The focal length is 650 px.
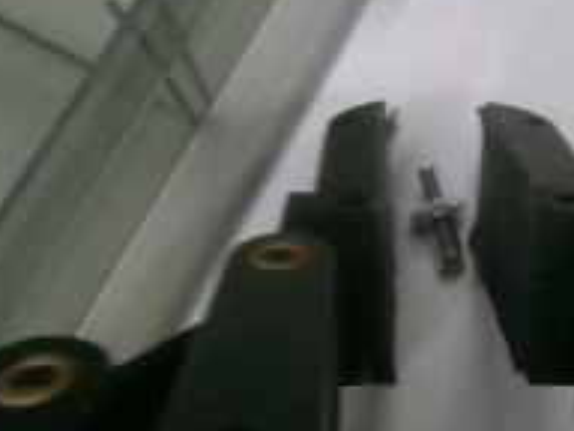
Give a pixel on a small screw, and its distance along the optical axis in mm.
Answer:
(437, 219), 106 mm

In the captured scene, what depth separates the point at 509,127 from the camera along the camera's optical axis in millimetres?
89

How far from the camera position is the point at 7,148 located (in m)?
0.116

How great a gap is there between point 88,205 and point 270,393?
3.6 centimetres

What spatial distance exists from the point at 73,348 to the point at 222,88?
58mm

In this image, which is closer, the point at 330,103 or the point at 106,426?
the point at 106,426

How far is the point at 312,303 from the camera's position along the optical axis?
0.067m

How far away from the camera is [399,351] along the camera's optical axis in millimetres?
104

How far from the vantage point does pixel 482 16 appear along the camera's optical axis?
113 mm

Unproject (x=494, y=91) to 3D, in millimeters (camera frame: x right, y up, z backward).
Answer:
(37, 22, -111)

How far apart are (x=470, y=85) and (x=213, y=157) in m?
0.046

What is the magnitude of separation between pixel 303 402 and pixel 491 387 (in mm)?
58

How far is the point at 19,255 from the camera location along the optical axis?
7.3cm

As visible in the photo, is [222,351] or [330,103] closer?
[222,351]

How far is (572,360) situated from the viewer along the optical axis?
0.079m

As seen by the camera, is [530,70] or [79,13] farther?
[530,70]

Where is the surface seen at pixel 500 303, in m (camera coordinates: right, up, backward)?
(0.030, -0.012, -0.088)

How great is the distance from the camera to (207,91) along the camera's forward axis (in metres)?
0.105
